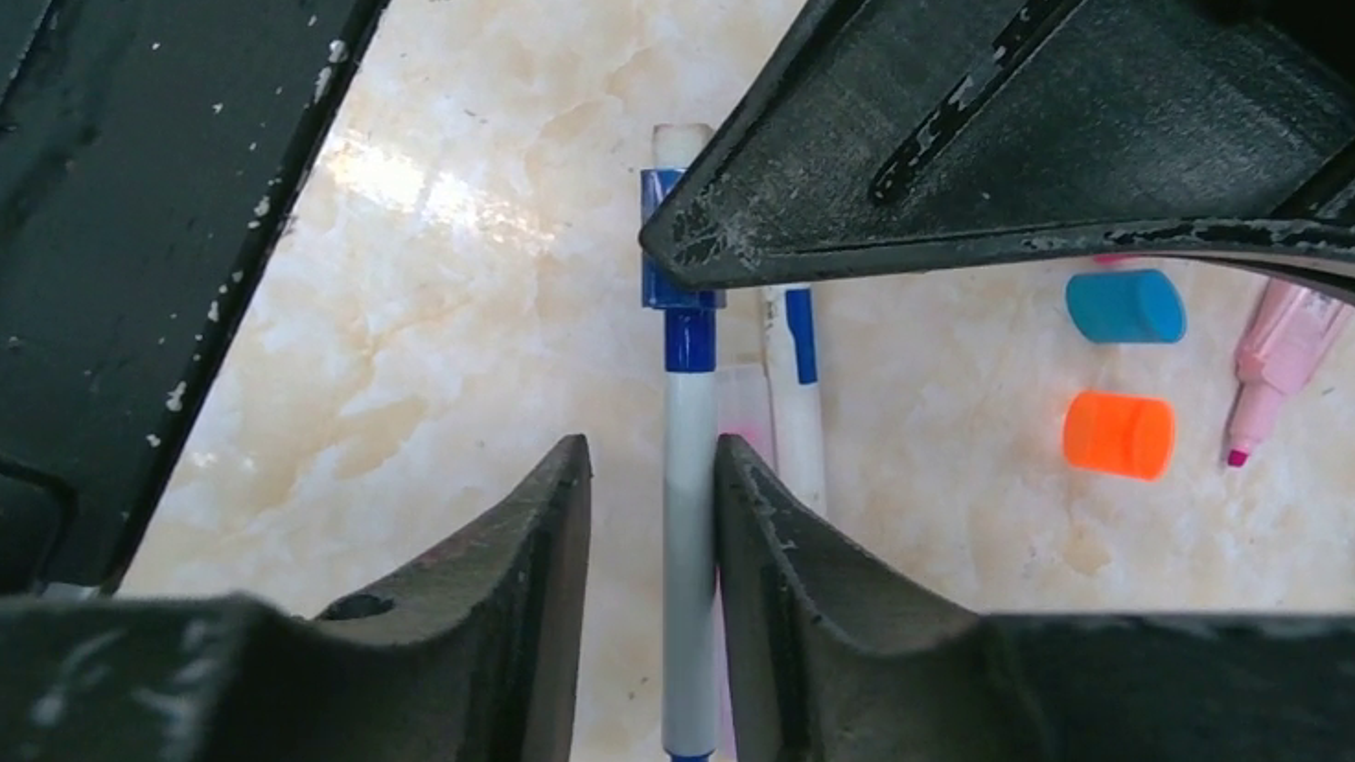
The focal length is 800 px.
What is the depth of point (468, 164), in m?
0.222
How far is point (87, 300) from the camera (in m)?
0.196
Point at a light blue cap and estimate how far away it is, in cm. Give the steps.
Pixel: (1125, 304)
Edges: (1125, 271), (1125, 343)
Size in the image = 343 - 271 = 72 px
True size ~ 2.4 cm
Depth = focal length * true size / size in the image = 800 * 2.4 / 72 = 26.7 cm
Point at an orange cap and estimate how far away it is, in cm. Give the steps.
Pixel: (1114, 424)
Edges: (1113, 471), (1124, 396)
Size in the image = sqrt((1124 - 1113)**2 + (471 - 396)**2) = 76 px
True size ~ 2.4 cm
Depth = focal length * true size / size in the image = 800 * 2.4 / 76 = 25.3 cm
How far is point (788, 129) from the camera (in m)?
0.112
